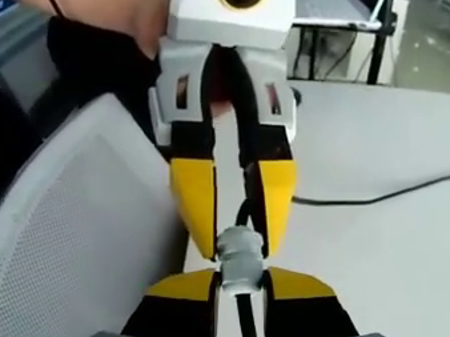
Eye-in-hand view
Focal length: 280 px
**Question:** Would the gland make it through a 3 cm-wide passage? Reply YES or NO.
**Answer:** YES

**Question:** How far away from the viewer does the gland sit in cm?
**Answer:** Approx. 11.1 cm

